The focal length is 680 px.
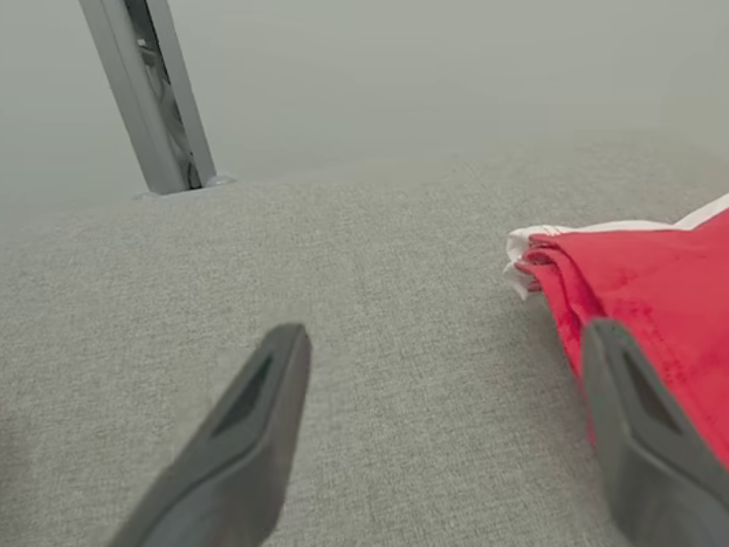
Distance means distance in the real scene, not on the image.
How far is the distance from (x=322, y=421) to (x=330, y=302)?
2.82 inches

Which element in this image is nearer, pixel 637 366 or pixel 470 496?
pixel 637 366

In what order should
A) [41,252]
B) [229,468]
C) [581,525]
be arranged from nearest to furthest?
[229,468] → [581,525] → [41,252]

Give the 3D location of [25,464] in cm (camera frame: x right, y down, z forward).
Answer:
(-11.5, 6.5, 23.9)

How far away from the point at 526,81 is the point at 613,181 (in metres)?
0.389

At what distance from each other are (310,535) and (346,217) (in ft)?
0.661

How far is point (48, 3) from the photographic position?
635 mm

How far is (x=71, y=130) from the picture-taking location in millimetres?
698

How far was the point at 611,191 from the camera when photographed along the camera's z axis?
0.369m

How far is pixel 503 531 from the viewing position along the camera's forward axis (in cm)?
19.3

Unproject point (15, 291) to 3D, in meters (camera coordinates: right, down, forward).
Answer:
(-0.168, 0.009, 0.344)

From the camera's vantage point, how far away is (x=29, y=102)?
0.677 meters

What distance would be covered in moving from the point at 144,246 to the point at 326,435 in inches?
7.27

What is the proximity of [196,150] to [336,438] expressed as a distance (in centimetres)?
56.6

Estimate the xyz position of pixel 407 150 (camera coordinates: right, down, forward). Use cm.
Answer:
(4.7, -13.9, 76.0)

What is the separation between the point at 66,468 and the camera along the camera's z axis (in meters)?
0.235

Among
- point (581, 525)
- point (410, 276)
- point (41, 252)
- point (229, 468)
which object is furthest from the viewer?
point (41, 252)

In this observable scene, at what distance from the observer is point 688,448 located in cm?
7.6

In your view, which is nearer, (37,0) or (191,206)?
(191,206)

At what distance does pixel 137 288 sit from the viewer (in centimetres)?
33.0

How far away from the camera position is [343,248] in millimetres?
341

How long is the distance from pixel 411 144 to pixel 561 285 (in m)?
0.562

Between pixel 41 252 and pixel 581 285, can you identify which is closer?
pixel 581 285
